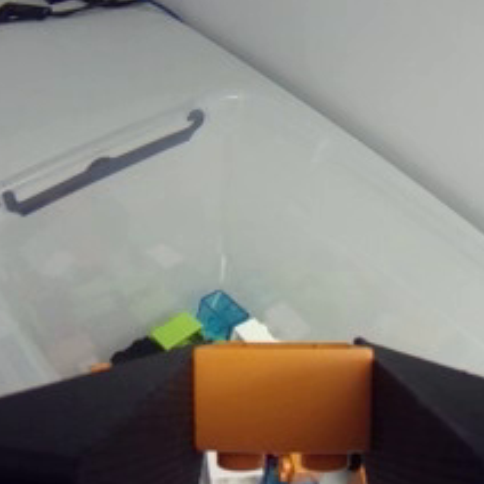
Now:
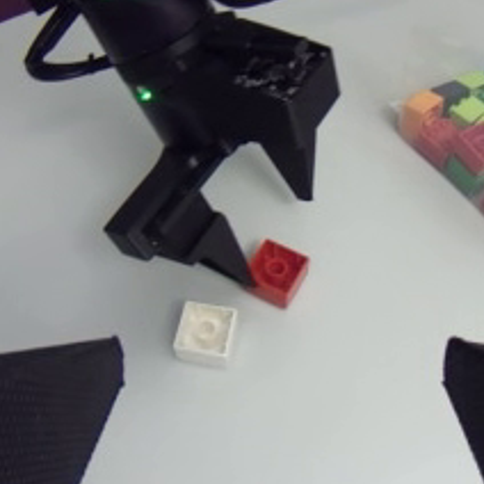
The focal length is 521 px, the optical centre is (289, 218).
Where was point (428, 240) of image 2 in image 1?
out of view
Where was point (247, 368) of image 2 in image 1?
out of view
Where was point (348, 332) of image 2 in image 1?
out of view
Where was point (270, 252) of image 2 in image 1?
out of view
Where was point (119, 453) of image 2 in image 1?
out of view
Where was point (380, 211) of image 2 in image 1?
out of view
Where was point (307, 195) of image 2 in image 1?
out of view
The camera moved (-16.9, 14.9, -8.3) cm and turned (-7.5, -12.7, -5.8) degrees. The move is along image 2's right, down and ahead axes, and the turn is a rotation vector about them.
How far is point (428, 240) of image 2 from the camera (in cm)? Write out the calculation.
Match in image 1: out of view, so can't triangulate
Depth ≈ 36.9 cm
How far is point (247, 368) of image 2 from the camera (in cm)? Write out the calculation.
Match in image 1: out of view, so can't triangulate
Depth ≈ 30.6 cm
